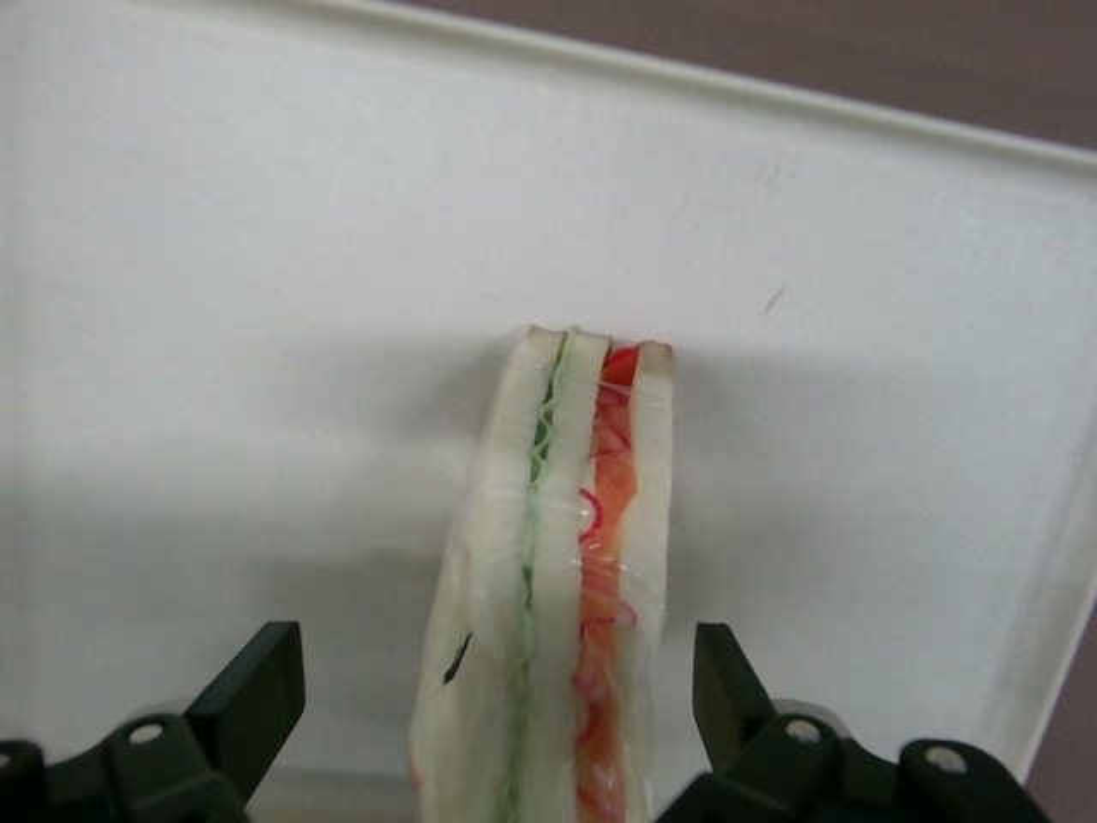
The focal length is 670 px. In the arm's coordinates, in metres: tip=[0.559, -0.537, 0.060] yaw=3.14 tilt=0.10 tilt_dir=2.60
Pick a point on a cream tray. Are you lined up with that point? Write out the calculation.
Cream tray: at (257, 258)
Where the gripper would land: (503, 633)
Gap right in the image ≈ -0.067 m
Gap up in the image ≈ 0.092 m
Image right, in the arm's axes = (cos(yaw), sin(yaw)) = (cos(3.14), sin(3.14)) = (-1.000, 0.002)
Image up, in the arm's axes = (-sin(yaw), cos(yaw)) = (-0.002, -1.000)
Move = gap right * image right + gap up * image up = -0.067 * (-1.000, 0.002) + 0.092 * (-0.002, -1.000) = (0.067, -0.092) m
Goal = tip + move = (0.559, -0.537) + (0.067, -0.092) = (0.626, -0.629) m
Length of the move = sqrt(0.067^2 + (-0.092)^2) = 0.114 m
Lined up (within 0.02 m)? 0.114 >= 0.02, so no
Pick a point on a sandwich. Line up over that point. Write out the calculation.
Sandwich: at (557, 564)
Where the gripper would land: (503, 633)
Gap right in the image ≈ 0.013 m
Gap up in the image ≈ 0.024 m
Image right, in the arm's axes = (cos(yaw), sin(yaw)) = (cos(3.14), sin(3.14)) = (-1.000, 0.002)
Image up, in the arm's axes = (-sin(yaw), cos(yaw)) = (-0.002, -1.000)
Move = gap right * image right + gap up * image up = 0.013 * (-1.000, 0.002) + 0.024 * (-0.002, -1.000) = (-0.013, -0.024) m
Goal = tip + move = (0.559, -0.537) + (-0.013, -0.024) = (0.546, -0.561) m
Length of the move = sqrt((-0.013)^2 + (-0.024)^2) = 0.027 m
Lined up before moving (within 0.02 m)? 0.027 >= 0.02, so no
